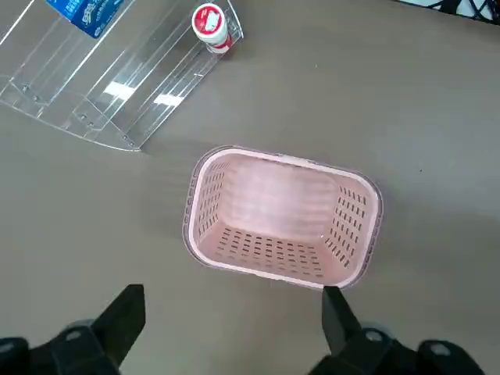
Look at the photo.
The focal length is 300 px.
Query: Pushing the blue packet seen at (91, 16) in a straight line until it touches the small white red-capped bottle seen at (208, 23): which way does the blue packet seen at (91, 16) travel in the camera's view, right or left?
Result: right
Query: If the small white red-capped bottle seen at (208, 23) rolls and bumps the blue packet seen at (91, 16), does the blue packet seen at (91, 16) get pushed left or right as the camera sees it?
Result: left
